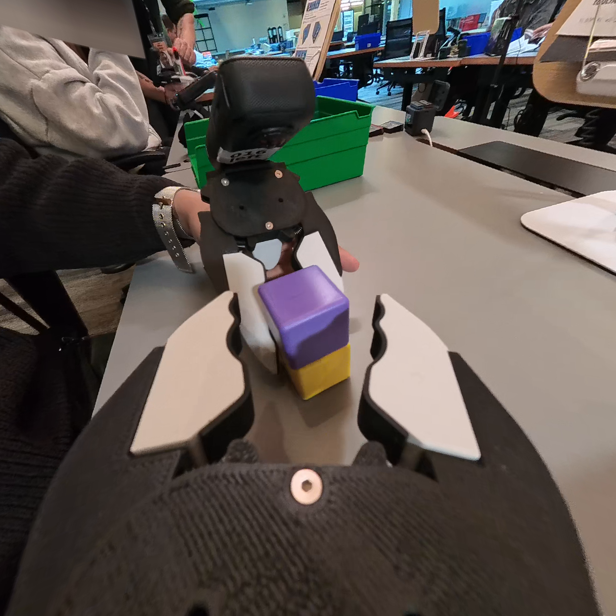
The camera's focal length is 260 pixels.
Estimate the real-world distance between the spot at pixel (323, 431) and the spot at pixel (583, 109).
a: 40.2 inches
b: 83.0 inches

b

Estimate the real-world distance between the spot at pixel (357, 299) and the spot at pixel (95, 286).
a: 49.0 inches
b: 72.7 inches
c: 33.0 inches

b

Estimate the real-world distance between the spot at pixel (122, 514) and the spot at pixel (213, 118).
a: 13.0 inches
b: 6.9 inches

b

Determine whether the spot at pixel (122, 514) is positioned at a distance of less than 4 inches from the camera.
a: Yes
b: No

a

